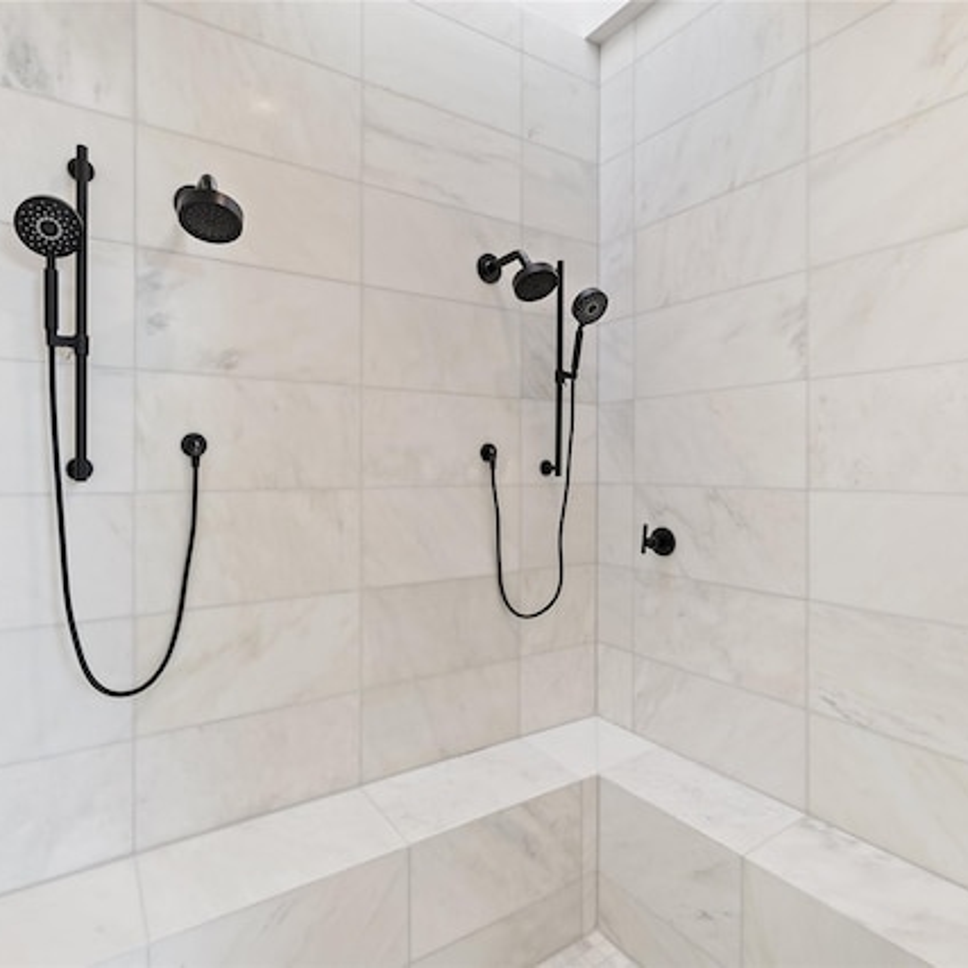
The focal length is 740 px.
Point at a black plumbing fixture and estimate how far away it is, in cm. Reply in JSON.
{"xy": [53, 245], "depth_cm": 166.8}
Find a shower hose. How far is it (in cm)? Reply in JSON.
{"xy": [62, 552], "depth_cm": 178.2}
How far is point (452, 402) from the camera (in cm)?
240.8
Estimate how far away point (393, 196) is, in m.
2.29
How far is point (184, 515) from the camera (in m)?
1.96
